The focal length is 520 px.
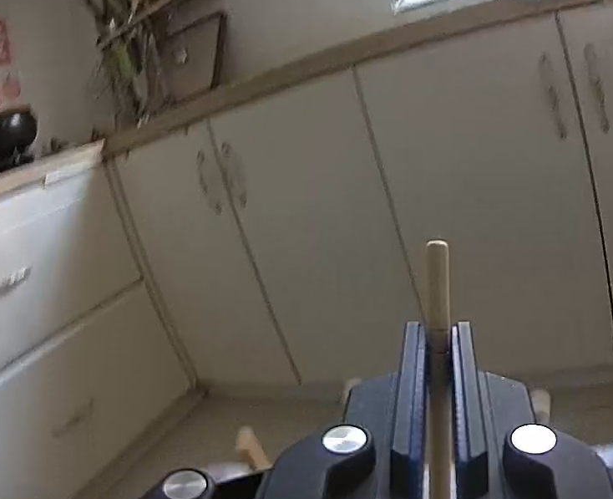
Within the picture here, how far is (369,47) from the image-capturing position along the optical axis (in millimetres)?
864

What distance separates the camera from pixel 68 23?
1.73m

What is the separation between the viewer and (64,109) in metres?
1.73

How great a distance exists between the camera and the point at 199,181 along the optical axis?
3.838 feet

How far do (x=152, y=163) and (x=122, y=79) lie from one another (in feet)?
2.17

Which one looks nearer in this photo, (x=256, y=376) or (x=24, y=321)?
(x=24, y=321)

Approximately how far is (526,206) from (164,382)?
3.459 feet

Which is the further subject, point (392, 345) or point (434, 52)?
point (392, 345)

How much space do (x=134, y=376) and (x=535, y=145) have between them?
1.11 meters

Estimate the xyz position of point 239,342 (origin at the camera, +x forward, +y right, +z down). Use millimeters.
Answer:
(1309, -179, 236)

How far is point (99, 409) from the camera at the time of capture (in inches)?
46.52

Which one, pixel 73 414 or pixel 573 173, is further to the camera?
pixel 73 414

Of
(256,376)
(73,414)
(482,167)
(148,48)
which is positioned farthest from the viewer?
(148,48)

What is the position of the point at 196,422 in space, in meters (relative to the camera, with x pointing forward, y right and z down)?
(1.367, -0.325, 0.476)

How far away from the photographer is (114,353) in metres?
1.25

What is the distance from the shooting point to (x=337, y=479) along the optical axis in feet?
0.24

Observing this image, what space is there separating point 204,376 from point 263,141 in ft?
2.42

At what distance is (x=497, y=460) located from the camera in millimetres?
74

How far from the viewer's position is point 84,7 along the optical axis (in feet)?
5.56

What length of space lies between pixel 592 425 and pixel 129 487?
107.8 centimetres

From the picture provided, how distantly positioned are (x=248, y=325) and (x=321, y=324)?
0.21m

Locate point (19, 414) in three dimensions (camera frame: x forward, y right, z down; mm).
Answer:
(991, -671, 369)

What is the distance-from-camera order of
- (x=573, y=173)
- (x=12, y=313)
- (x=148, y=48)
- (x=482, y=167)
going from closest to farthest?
1. (x=573, y=173)
2. (x=482, y=167)
3. (x=12, y=313)
4. (x=148, y=48)
